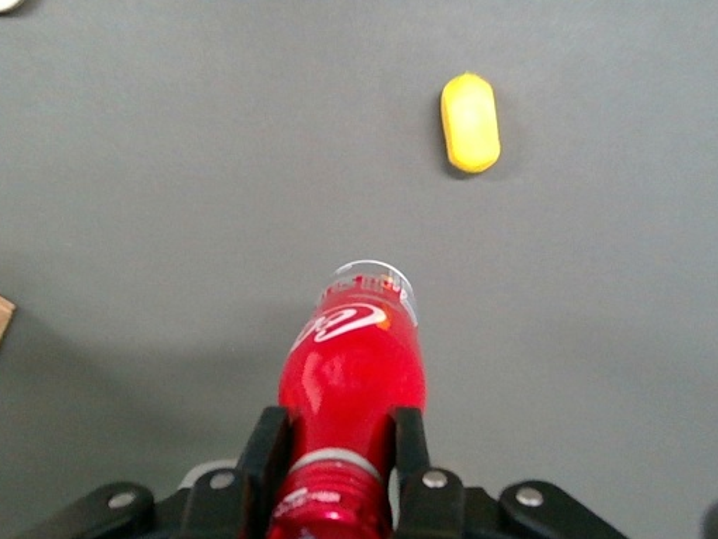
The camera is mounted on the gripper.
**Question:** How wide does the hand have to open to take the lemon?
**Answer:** Just about 4.8 centimetres.

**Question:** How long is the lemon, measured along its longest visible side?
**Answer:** Looks like 8.4 centimetres.

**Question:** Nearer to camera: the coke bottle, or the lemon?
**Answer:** It's the coke bottle.

